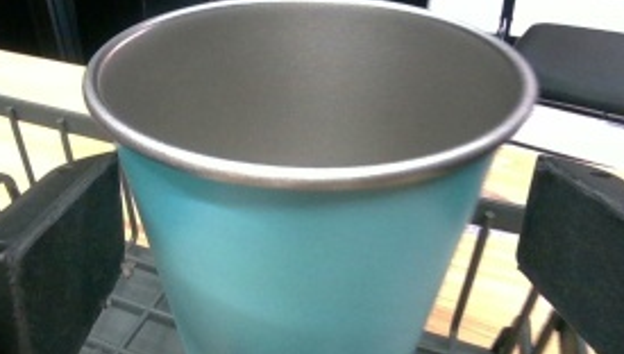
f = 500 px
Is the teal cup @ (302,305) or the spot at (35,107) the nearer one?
The teal cup @ (302,305)
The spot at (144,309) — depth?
21.5 centimetres
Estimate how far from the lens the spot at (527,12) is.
158.6 centimetres
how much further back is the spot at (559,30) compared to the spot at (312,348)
99.9 centimetres
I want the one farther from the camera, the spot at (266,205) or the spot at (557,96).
The spot at (557,96)
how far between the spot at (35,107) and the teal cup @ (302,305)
15.6 centimetres
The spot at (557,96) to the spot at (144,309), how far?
87.4 centimetres
